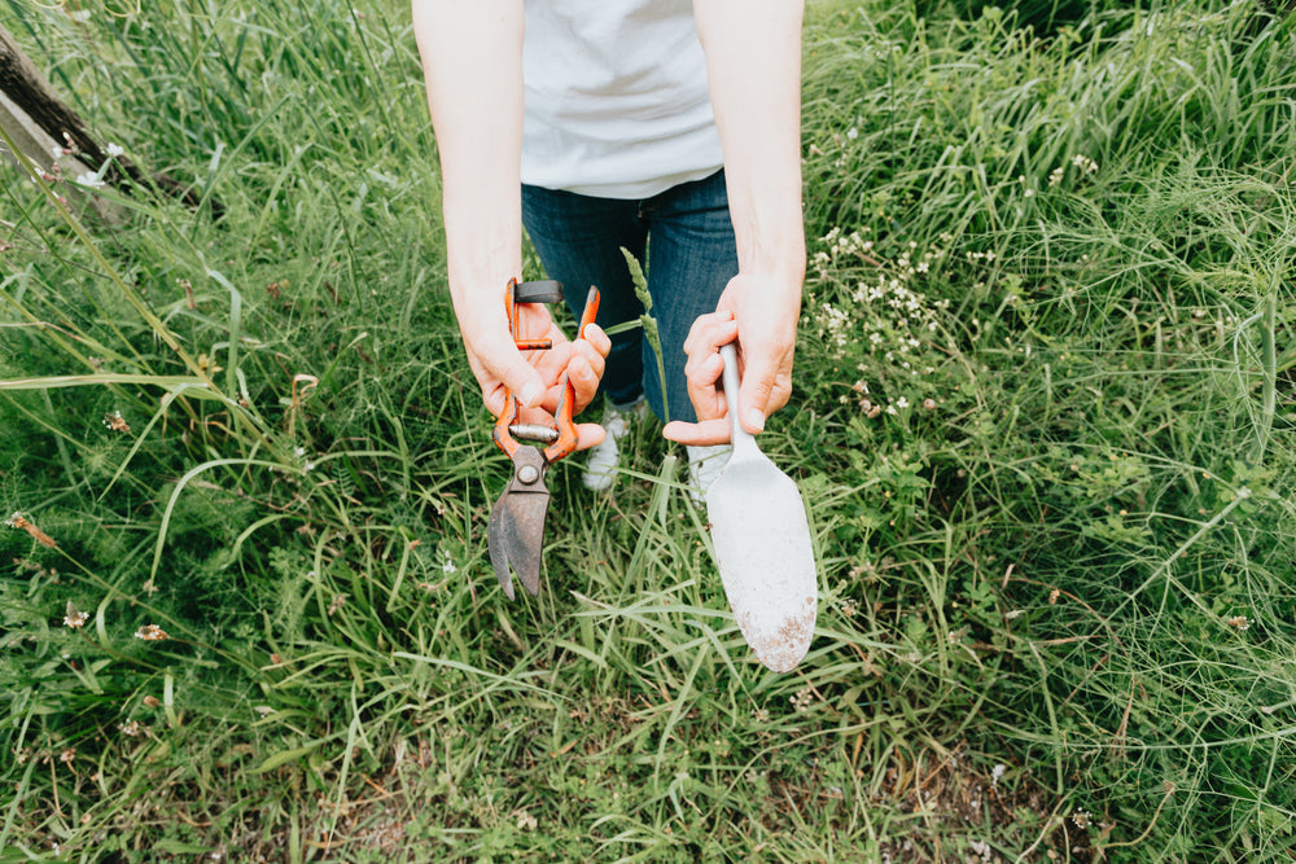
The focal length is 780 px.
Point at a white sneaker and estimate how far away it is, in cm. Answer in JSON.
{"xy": [611, 447], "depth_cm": 101.2}
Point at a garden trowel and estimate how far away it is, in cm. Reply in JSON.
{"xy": [761, 544], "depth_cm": 62.6}
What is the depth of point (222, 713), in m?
0.80
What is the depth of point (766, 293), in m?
0.61
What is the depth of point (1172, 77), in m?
0.98
